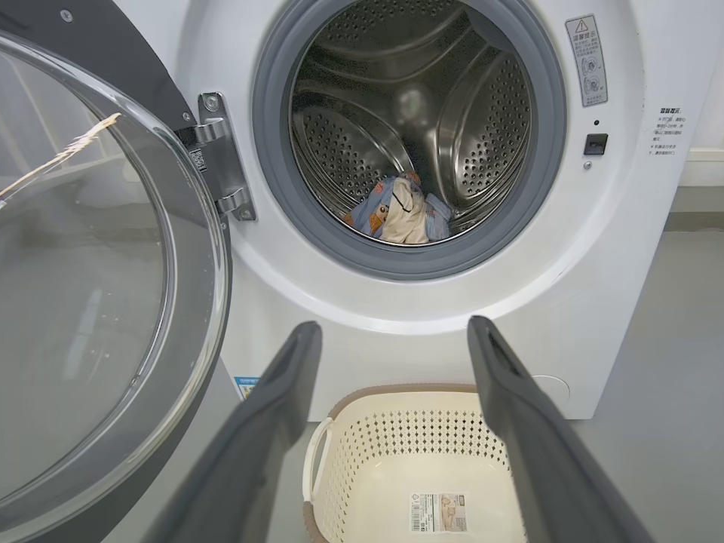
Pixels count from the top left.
From the camera, how far is the steel drum near (x=410, y=108)? Give it in m. A rough figure will do.
0.65 m
What distance is the cream basket near (x=406, y=446) from the camera at? Give it in m. A rough figure will do.
0.56 m
Give the 3D distance separating the steel drum near (x=410, y=108) and the spot at (x=491, y=501). Give it in m. A rough figure will do.
0.64 m
depth of the spot at (x=268, y=242)
Give it in m. A rough figure will do.
0.45 m
Work out which of the spot at (x=491, y=501) and the spot at (x=194, y=366) is closer to the camera.
the spot at (x=194, y=366)
